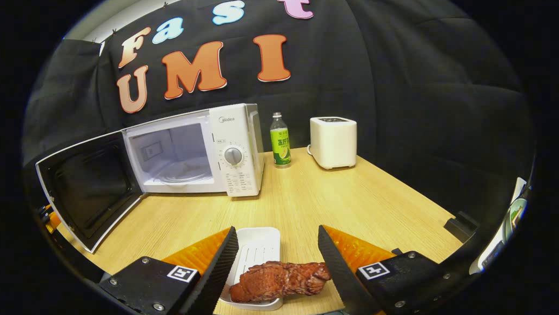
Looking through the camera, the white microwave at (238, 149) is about 36.2 cm away.
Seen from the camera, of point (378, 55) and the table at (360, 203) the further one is point (378, 55).
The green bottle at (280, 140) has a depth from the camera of 56.3 cm.
